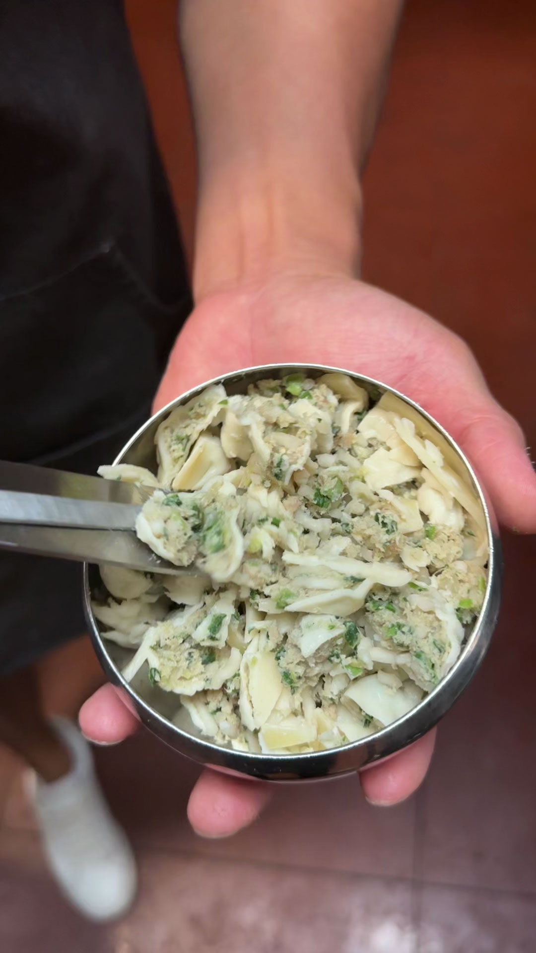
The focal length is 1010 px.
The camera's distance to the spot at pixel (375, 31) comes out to 41.1 cm.
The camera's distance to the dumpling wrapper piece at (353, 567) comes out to 30.6 cm.
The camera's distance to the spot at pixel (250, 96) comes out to 40.6 cm.
